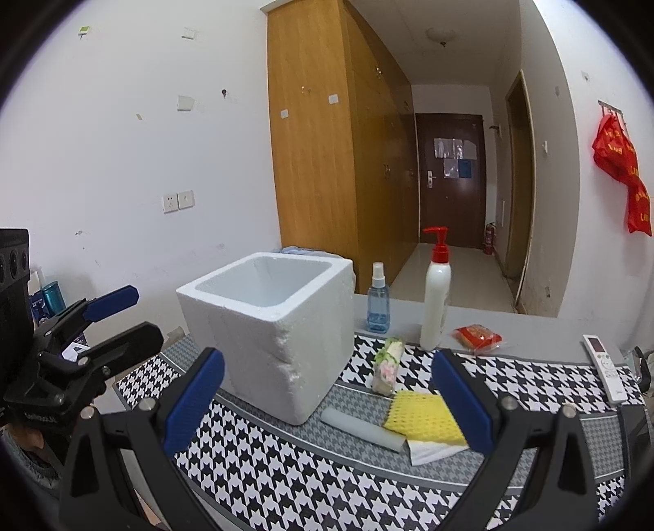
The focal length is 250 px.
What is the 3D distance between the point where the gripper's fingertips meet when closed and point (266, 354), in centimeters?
12.3

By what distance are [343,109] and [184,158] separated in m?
0.915

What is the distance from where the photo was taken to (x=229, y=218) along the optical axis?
52.19 inches

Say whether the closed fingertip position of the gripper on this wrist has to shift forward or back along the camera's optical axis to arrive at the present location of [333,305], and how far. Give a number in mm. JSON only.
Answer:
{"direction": "forward", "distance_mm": 171}

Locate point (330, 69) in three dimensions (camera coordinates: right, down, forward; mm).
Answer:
(18, -1260, 1127)

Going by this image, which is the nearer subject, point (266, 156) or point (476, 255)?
point (266, 156)

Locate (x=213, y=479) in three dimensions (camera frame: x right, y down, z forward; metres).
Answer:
(-0.126, 0.225, 0.189)

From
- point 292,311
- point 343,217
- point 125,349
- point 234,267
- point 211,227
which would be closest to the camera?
point 125,349

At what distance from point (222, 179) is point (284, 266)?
3.701ft

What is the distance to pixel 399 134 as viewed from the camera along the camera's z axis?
2240mm

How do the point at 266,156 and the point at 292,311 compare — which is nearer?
the point at 292,311

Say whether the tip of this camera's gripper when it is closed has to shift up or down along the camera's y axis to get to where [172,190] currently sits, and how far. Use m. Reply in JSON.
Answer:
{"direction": "up", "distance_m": 0.452}

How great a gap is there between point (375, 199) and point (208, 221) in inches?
44.49

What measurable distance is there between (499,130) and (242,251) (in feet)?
10.928

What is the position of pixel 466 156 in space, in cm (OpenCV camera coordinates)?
(201.8, -175.8, 290.4)

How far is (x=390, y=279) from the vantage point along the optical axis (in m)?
2.365

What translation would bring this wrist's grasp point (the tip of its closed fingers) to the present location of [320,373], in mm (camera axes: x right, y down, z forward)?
(-10, 81, 162)

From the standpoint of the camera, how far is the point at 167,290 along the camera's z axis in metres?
1.038

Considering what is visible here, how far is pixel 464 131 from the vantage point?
9.077ft

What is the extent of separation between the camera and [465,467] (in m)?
0.179

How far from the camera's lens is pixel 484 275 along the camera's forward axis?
239.3 cm

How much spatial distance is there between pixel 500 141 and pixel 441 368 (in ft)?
11.701

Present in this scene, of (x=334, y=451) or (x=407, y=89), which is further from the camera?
(x=407, y=89)

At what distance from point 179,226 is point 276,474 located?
46.33 inches

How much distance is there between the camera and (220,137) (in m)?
1.151

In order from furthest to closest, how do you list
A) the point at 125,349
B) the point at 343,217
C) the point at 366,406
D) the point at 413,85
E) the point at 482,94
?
the point at 413,85 → the point at 482,94 → the point at 343,217 → the point at 366,406 → the point at 125,349

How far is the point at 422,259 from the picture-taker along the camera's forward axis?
2.997 m
